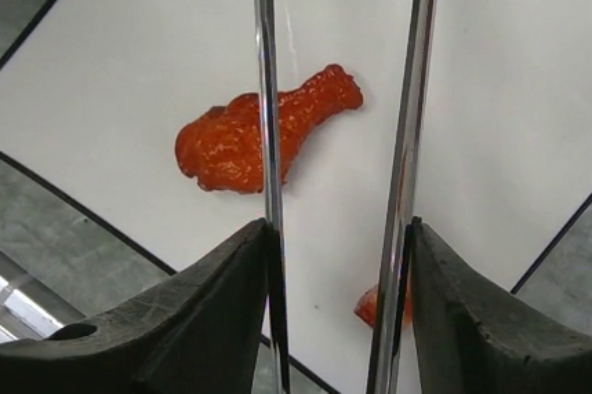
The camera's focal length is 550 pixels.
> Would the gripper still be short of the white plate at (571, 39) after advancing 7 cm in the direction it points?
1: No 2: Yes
2: Yes
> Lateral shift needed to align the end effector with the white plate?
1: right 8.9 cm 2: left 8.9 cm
1: right 8.9 cm
